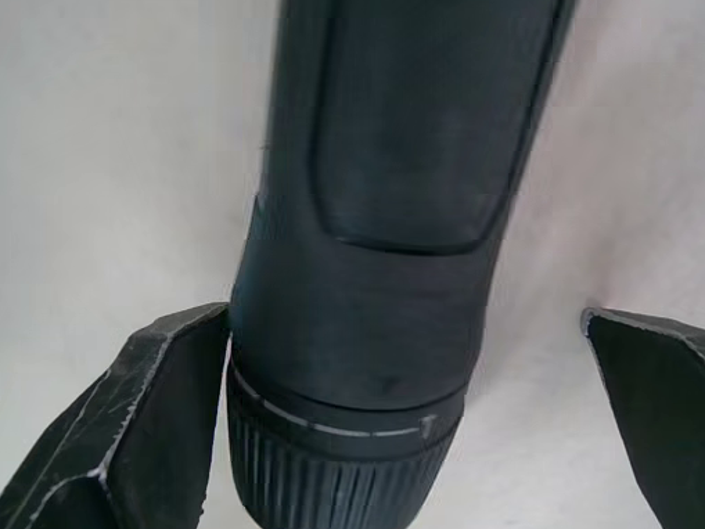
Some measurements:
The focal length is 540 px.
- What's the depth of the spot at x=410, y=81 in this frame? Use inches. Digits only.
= 2.4
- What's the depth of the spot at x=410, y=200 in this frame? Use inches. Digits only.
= 2.7
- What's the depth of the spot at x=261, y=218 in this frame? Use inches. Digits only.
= 3.1
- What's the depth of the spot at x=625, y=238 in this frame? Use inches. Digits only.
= 3.6
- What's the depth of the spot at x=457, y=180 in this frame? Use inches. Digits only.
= 2.7
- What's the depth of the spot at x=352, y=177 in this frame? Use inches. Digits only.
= 2.6
